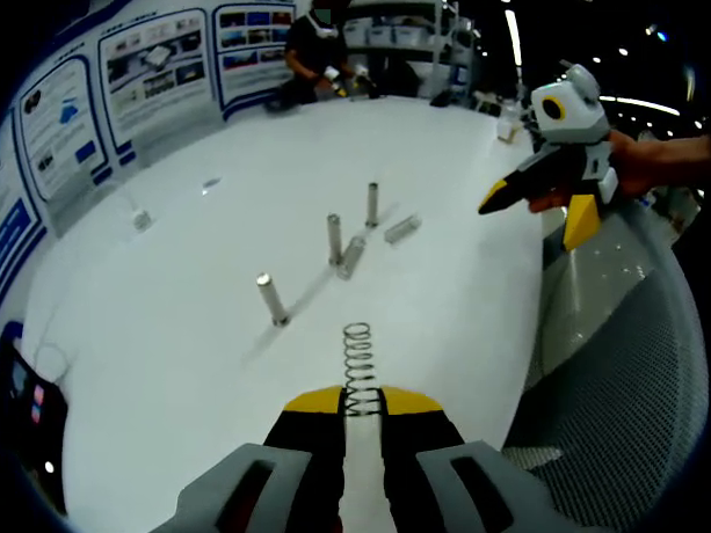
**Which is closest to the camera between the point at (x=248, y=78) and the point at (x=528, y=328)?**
point at (x=528, y=328)

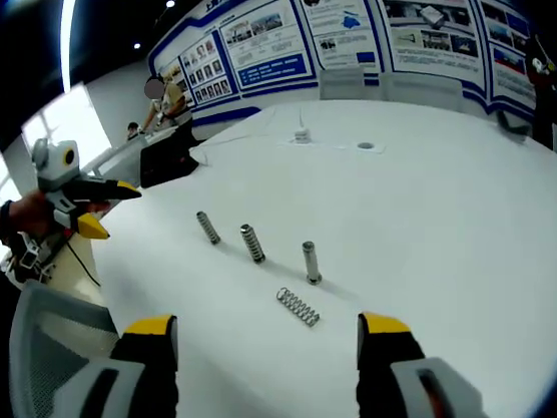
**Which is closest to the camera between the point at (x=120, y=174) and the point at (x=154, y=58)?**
point at (x=120, y=174)

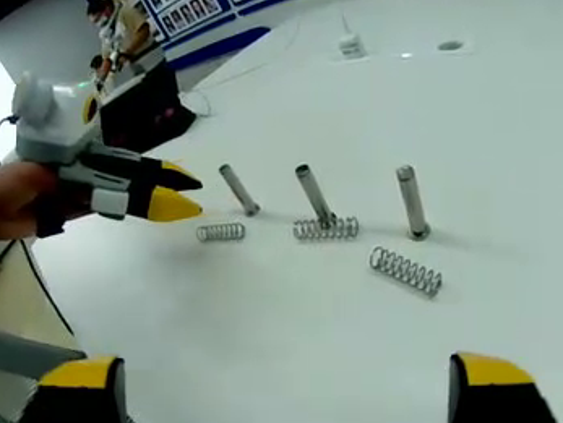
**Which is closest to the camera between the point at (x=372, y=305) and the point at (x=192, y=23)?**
point at (x=372, y=305)

